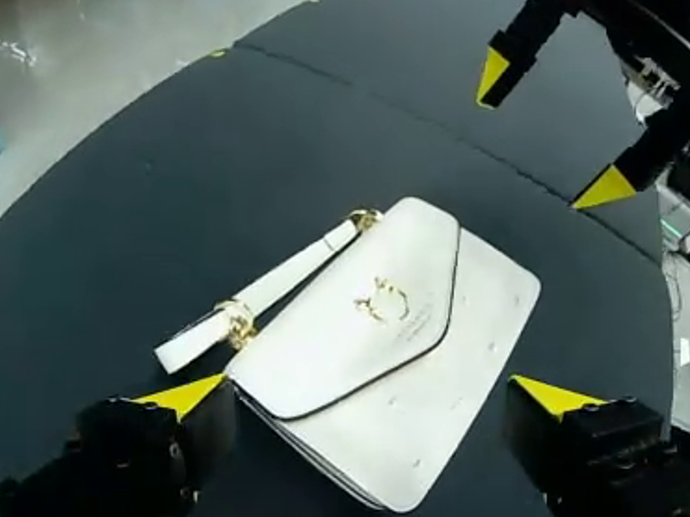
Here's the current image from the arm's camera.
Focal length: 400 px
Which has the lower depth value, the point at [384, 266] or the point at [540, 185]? the point at [384, 266]
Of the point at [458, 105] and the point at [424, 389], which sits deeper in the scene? the point at [458, 105]
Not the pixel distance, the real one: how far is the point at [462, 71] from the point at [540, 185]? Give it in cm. 25.1 cm
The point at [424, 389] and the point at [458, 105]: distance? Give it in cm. 42.1 cm
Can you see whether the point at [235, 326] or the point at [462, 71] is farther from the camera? the point at [462, 71]
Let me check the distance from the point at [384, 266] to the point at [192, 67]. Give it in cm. 38.5 cm
